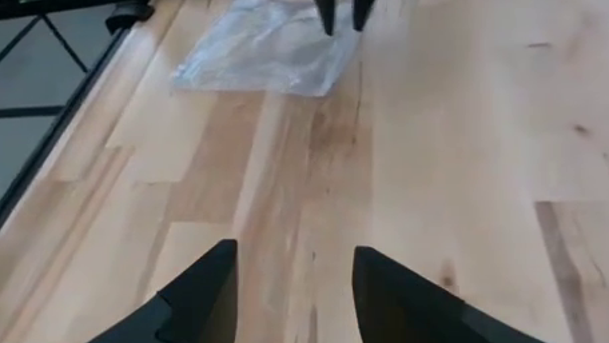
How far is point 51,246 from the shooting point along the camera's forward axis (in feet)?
0.927

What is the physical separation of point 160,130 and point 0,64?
8.259ft

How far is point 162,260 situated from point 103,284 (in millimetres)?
39

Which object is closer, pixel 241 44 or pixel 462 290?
pixel 462 290

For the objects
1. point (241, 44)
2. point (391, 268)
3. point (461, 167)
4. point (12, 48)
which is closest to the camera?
point (391, 268)

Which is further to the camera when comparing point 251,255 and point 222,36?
point 222,36

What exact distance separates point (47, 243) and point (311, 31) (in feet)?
0.956

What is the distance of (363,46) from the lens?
1.264 ft

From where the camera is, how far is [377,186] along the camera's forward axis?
28.1 centimetres

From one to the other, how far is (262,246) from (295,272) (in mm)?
28

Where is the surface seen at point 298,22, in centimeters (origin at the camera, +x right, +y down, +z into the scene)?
(-0.7, -14.6, 43.0)

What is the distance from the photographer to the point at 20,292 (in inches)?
10.21

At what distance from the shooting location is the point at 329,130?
0.323 m

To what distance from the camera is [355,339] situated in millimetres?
217

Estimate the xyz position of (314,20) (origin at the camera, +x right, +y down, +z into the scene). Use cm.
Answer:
(0.8, -14.6, 42.6)

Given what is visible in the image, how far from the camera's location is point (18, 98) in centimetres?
198.3

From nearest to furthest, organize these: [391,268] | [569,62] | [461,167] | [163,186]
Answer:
[391,268], [461,167], [163,186], [569,62]

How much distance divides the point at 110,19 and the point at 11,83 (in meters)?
2.052

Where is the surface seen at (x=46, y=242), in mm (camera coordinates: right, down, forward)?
(-182, 50, 286)

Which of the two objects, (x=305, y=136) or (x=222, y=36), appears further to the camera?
(x=222, y=36)

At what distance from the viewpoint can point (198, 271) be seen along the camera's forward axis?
0.273 ft

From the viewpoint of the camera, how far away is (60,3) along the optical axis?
1.785ft

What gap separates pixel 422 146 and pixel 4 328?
290 millimetres
